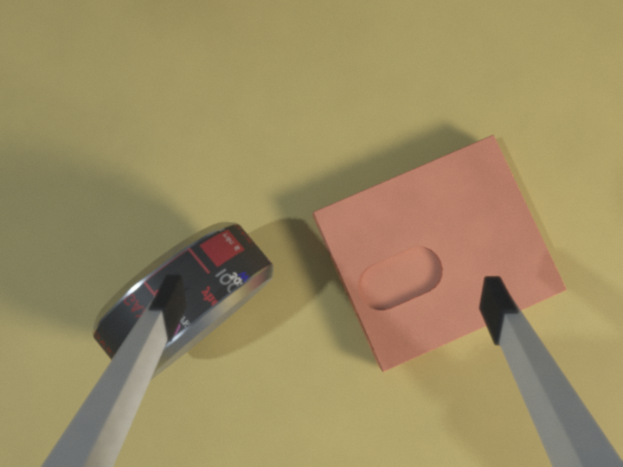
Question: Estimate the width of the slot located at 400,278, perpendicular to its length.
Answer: 2.6 cm

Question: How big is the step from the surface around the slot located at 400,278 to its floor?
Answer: 0.4 cm

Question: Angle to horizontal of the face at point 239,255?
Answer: 56°

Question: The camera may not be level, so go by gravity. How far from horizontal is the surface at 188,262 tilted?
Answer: 27°

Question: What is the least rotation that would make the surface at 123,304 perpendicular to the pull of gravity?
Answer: 17°

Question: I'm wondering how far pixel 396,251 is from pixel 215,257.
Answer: 10.5 cm

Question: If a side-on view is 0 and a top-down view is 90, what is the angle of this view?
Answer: 85°

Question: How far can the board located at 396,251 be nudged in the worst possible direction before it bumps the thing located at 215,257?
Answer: 3.4 cm

